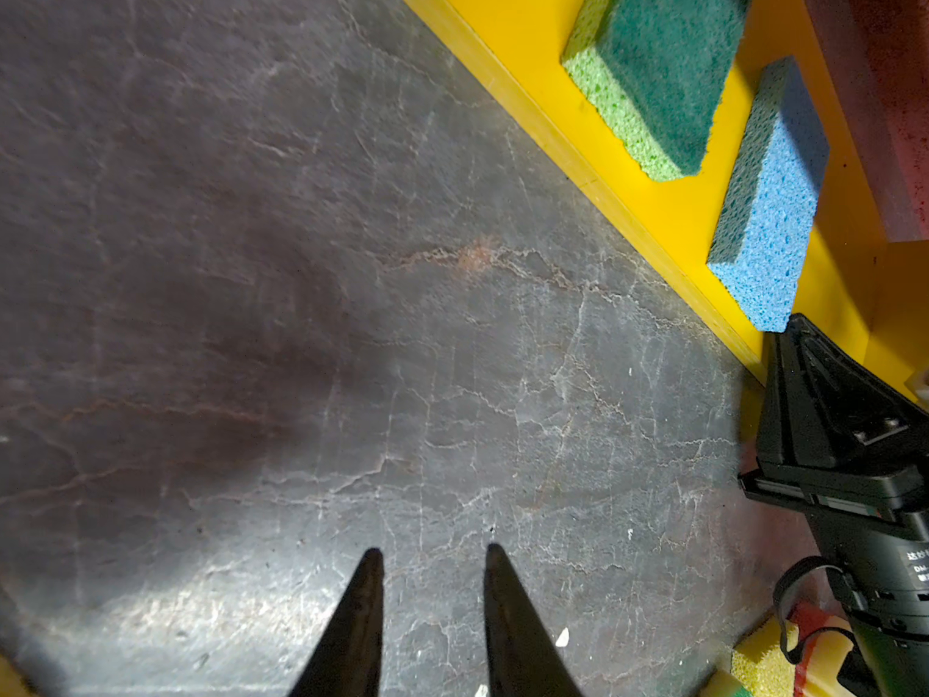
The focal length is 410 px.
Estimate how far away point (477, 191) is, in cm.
14.8
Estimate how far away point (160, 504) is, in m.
0.103
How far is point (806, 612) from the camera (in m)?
0.352
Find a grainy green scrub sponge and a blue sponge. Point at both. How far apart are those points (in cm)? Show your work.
Grainy green scrub sponge: pixel (656, 35), depth ≈ 14.7 cm
Blue sponge: pixel (778, 175), depth ≈ 22.1 cm
Offset in the image plane ≈ 10.7 cm
Depth offset = 22.1 - 14.7 = 7.4 cm
Total distance = √(offset in the image plane² + depth offset²) = √(10.7² + 7.4²) = 13.0 cm
